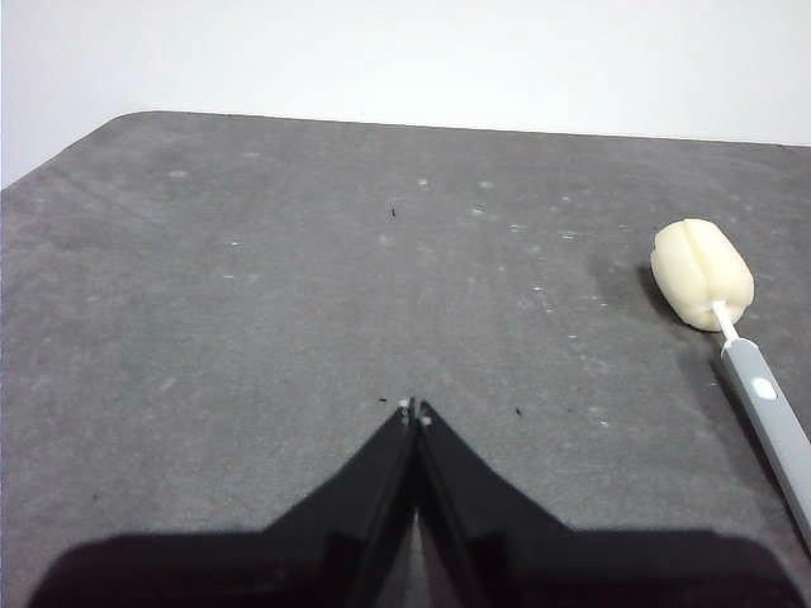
I need to line up with the handle at 769,412. How far sideways (inches)? Count left as positive.

-7.0

How far in front of the tool tip does the handle at 769,412 sit along the gripper's axis, ignoring sideways offset (inches)?

5.5

